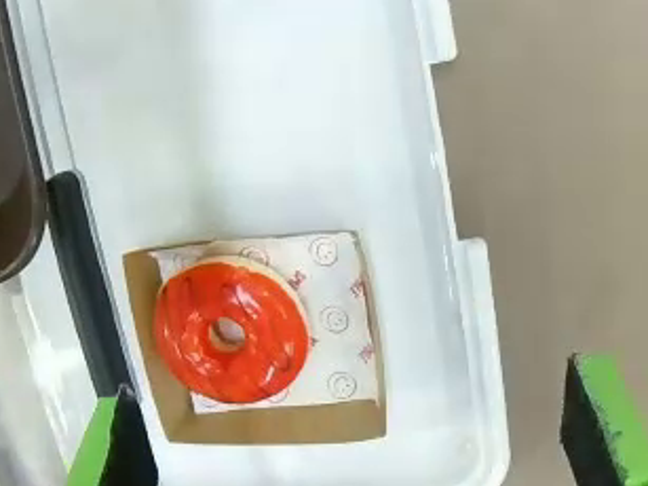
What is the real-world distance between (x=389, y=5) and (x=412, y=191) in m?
0.102

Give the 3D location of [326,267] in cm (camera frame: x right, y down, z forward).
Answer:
(0.1, 1.4, 42.9)

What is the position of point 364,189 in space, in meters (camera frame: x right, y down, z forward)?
(0.022, -0.029, 0.421)

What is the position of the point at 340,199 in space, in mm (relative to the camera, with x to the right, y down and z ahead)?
(10, -24, 424)

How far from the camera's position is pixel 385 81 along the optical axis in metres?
0.403

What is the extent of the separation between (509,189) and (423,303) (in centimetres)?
8.2

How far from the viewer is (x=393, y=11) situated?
0.392 m

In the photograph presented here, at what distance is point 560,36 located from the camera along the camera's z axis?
41.0cm

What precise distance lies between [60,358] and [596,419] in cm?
40.6

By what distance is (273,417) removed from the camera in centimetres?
45.5

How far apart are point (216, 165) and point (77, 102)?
8.9 cm

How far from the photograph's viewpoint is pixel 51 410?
472 millimetres

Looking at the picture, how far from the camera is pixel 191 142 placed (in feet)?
1.379

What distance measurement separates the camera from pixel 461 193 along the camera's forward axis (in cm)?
43.4

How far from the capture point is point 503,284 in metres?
0.448

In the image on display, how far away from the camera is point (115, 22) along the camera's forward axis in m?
0.404

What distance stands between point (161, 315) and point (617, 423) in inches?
13.62

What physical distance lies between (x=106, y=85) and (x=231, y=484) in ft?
0.838
